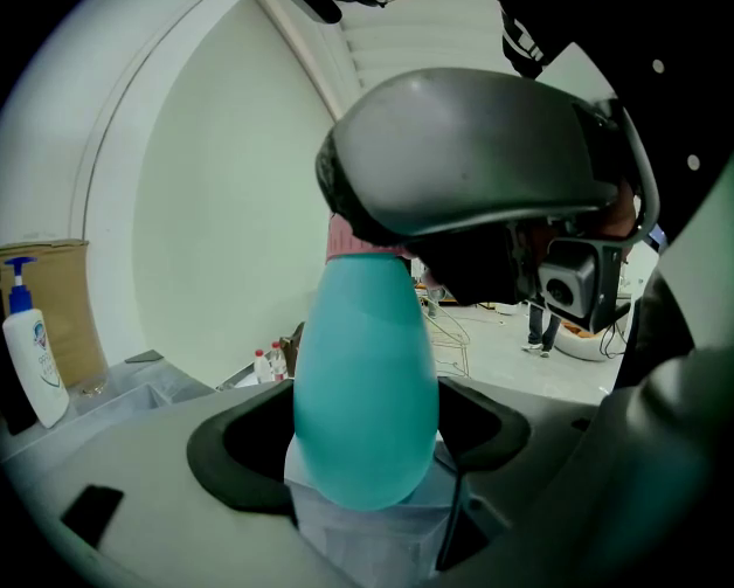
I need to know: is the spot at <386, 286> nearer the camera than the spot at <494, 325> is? yes
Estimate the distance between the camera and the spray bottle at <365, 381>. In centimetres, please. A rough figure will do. Roughly 7 cm from the viewpoint.
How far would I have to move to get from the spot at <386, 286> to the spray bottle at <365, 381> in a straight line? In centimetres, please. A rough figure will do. I'd say 4 cm.
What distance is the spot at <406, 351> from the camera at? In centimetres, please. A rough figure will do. About 8 cm from the camera.
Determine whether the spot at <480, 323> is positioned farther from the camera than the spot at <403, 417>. yes
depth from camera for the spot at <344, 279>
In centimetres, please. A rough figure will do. Its depth is about 8 cm.
